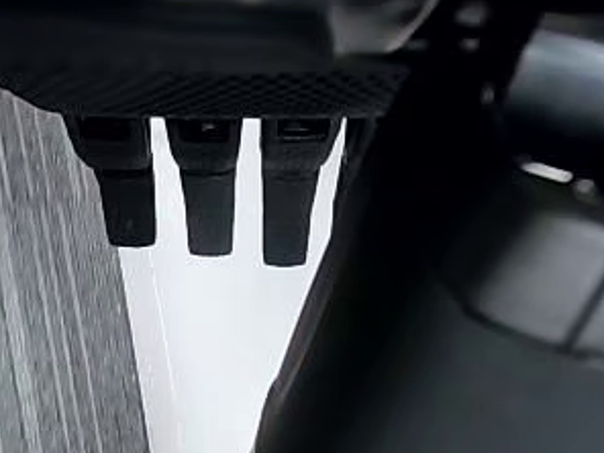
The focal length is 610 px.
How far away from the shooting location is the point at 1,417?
0.49 m

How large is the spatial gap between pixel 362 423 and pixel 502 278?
17mm

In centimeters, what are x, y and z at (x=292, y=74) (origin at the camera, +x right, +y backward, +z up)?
(-0.1, -6.9, 1.6)

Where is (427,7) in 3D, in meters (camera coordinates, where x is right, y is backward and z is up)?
(0.010, -0.054, 0.018)

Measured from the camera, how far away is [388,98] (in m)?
0.08

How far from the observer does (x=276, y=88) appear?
74mm

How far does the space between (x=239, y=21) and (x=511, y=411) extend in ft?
0.13

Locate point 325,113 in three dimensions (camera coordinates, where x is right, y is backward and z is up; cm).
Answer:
(0.3, -8.1, 1.4)

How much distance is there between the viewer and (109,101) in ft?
0.25

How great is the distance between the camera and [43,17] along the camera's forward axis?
0.05 metres

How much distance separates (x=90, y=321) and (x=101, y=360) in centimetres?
3.7

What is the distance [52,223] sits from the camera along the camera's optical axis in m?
0.55

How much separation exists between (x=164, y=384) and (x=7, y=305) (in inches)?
6.17

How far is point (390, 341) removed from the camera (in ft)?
0.15

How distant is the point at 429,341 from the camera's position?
0.150 ft

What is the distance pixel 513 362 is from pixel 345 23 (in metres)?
0.03

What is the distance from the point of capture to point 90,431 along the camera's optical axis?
20.57 inches
